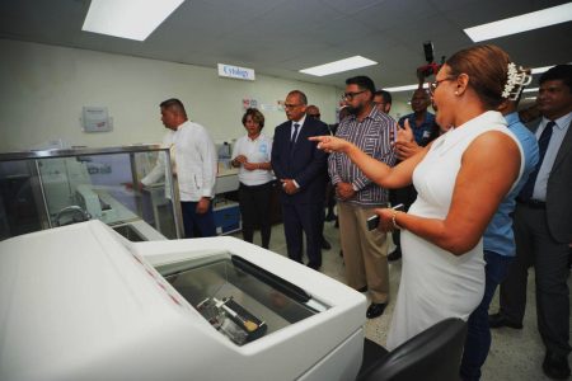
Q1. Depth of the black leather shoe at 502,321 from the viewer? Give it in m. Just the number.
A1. 2.18

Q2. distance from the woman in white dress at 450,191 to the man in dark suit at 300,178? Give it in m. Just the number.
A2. 1.61

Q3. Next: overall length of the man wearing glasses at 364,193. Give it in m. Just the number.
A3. 1.68

